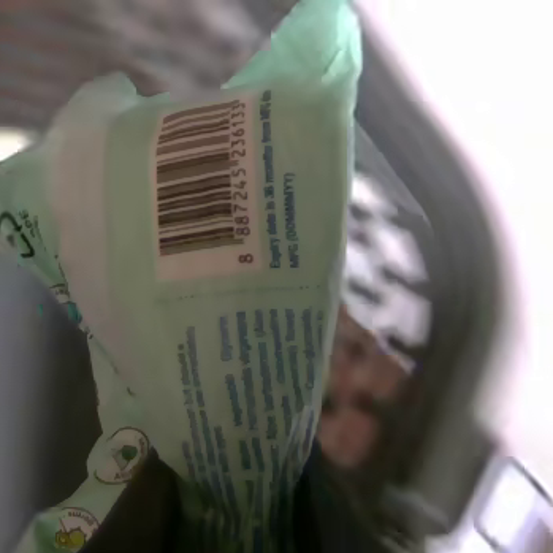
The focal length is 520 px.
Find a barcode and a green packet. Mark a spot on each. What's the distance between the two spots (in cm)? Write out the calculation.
Barcode: pixel (205, 200), depth ~ 7.6 cm
Green packet: pixel (165, 211), depth ~ 7.7 cm
Difference across the image ~ 0.6 cm
Depth difference = 7.7 - 7.6 = 0.1 cm
Straight-line distance = sqrt(difference across the image**2 + depth difference**2) = sqrt(0.6**2 + 0.1**2) = 0.6 cm
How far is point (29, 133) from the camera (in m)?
0.343
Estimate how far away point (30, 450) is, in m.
0.336
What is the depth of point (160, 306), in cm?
7.6
